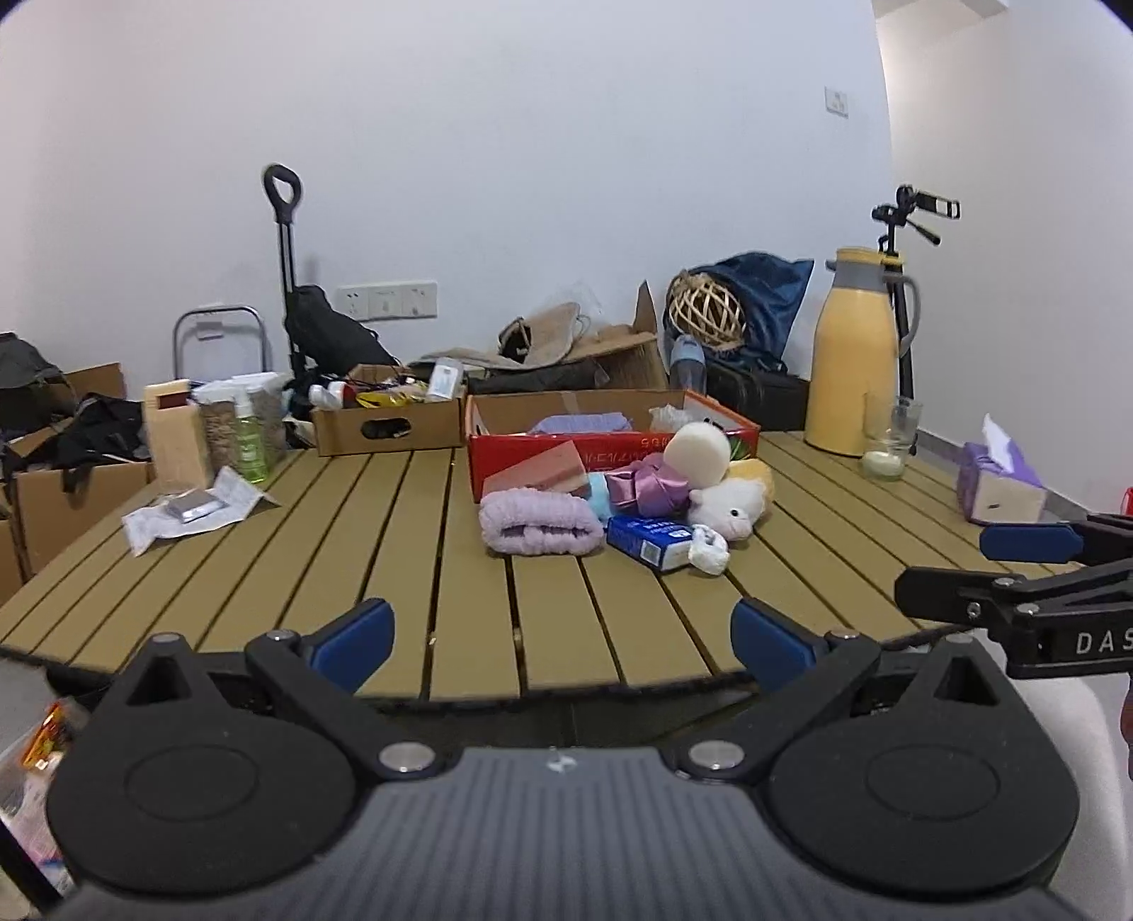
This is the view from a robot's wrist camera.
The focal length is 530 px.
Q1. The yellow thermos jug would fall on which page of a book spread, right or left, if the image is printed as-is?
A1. Right.

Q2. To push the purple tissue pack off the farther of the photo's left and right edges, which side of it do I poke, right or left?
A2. Right.

